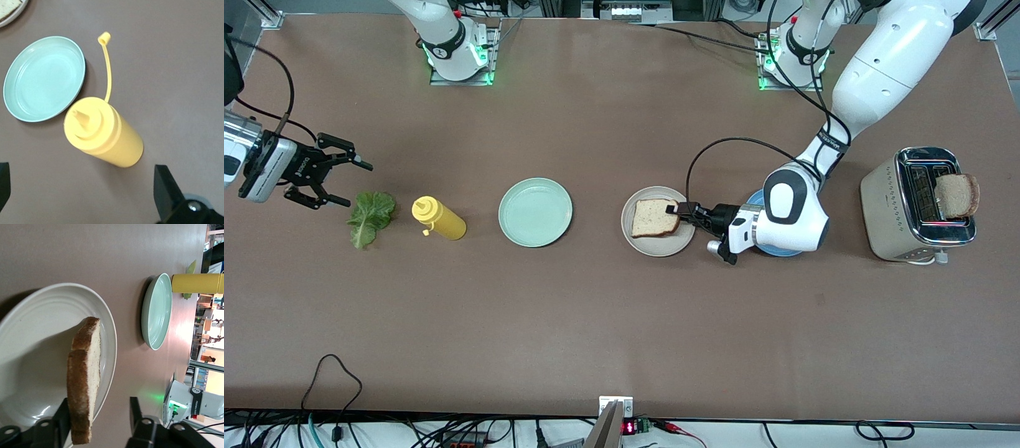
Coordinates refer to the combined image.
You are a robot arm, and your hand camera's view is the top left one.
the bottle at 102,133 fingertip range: 10.0 centimeters
